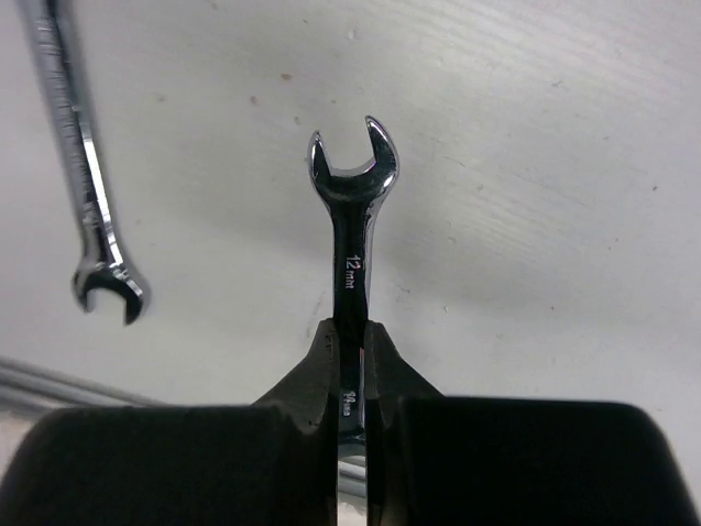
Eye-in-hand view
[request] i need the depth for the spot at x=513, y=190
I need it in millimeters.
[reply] About 177 millimeters from the camera.
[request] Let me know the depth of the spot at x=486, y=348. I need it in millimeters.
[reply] That's 214 millimeters.
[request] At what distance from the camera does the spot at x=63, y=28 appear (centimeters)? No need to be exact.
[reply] I'd say 16 centimeters.
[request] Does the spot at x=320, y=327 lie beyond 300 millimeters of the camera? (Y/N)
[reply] N
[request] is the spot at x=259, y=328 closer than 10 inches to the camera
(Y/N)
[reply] Y
